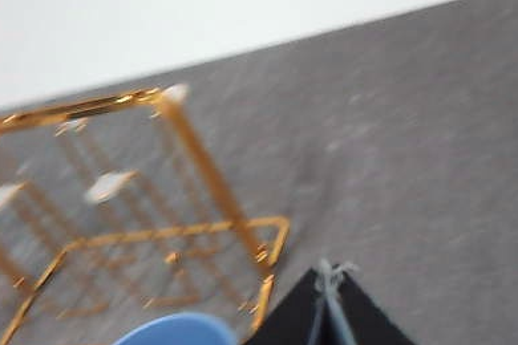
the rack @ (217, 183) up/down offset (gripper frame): 84 millimetres down
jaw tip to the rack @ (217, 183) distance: 281 millimetres
